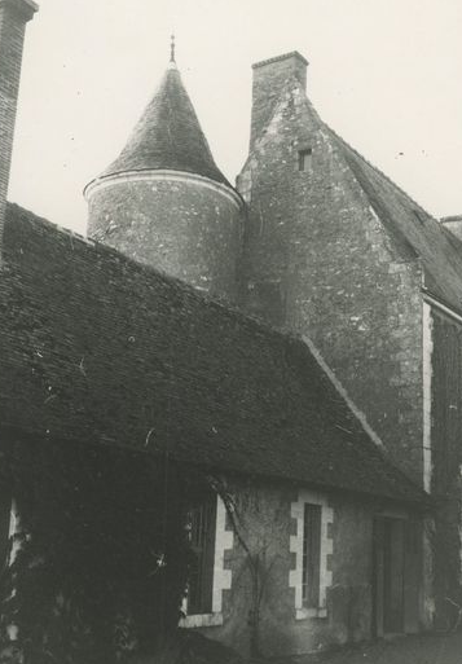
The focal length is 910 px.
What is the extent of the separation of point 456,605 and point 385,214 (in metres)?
8.00

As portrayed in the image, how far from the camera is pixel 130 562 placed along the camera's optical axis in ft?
33.9

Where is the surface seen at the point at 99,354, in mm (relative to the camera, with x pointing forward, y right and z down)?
(11636, -1685, 280)

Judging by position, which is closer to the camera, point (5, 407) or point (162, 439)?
point (5, 407)

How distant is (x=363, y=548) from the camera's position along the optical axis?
15.2 metres

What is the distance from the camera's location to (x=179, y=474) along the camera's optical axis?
11.2 meters

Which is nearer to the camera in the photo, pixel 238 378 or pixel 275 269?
pixel 238 378

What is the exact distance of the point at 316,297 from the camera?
724 inches

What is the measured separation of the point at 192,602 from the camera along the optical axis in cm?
1171

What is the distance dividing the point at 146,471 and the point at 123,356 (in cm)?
194

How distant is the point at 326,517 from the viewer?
14119mm

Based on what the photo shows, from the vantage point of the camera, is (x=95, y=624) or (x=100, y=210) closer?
(x=95, y=624)

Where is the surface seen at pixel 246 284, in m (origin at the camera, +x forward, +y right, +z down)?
(19.71, 0.34, -1.04)

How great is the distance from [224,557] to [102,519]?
8.26ft

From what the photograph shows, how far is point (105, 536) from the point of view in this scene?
33.0 feet

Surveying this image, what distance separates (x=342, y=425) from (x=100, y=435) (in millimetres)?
7348

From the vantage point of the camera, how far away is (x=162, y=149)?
755 inches

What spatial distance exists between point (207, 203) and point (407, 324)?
4.95m

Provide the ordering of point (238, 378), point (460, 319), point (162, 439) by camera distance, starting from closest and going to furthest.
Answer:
point (162, 439)
point (238, 378)
point (460, 319)

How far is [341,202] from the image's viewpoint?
61.0ft

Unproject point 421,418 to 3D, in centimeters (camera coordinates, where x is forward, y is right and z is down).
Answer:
(1668, 351, 160)

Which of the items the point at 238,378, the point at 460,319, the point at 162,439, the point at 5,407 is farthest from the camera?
the point at 460,319

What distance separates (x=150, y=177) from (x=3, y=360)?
9.53 m
